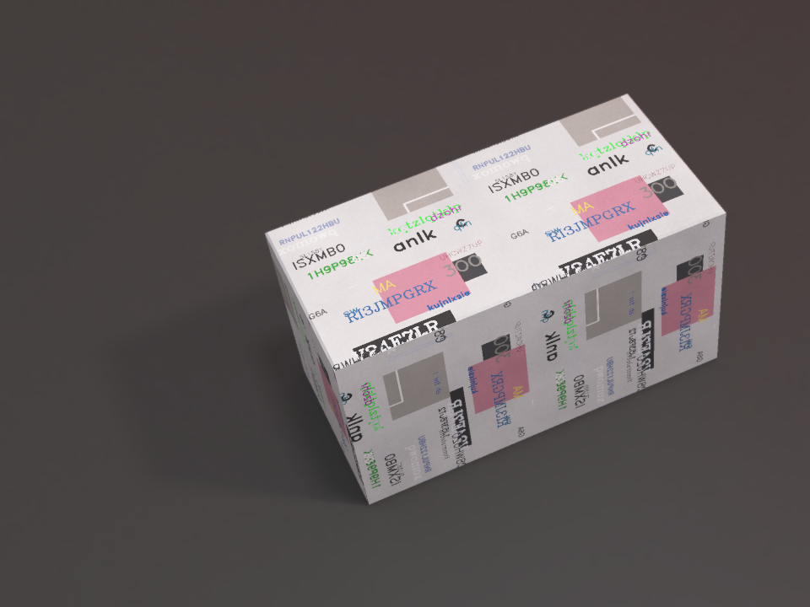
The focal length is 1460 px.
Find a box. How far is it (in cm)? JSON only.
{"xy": [503, 293], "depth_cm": 43.2}
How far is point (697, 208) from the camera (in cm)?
44.4
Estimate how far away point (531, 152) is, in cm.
46.9
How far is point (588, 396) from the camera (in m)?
0.482
